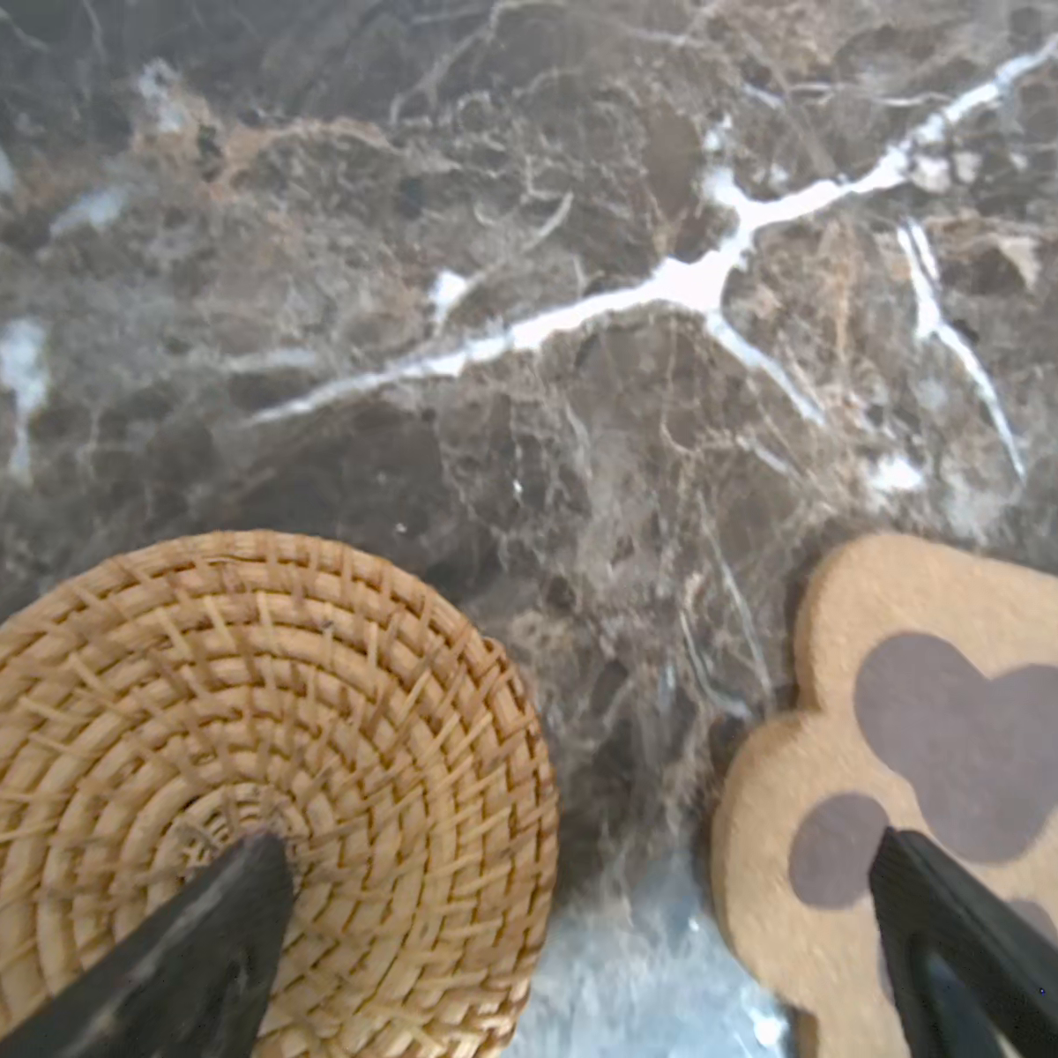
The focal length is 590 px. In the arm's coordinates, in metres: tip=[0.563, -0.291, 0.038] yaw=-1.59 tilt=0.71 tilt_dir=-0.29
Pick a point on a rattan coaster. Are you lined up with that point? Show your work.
Rattan coaster: at (182, 733)
Spot straight below the gripper: (562, 849)
Error right in the picture ≈ -0.064 m
Error up in the picture ≈ 0.020 m
Picture right, in the arm's axes = (cos(yaw), sin(yaw)) = (cos(-1.59), sin(-1.59)) = (-0.019, -1.000)
Picture up, in the arm's axes = (-sin(yaw), cos(yaw)) = (1.000, -0.019)
Move = error right × picture right + error up × picture up = -0.064 × (-0.019, -1.000) + 0.020 × (1.000, -0.019) = (0.021, 0.064) m
New position = tip + move = (0.563, -0.291) + (0.021, 0.064) = (0.584, -0.227) m
Length of the move = √(0.021² + 0.064²) = 0.067 m
Lined up (within 0.02 m)? 0.067 ≥ 0.02, so no
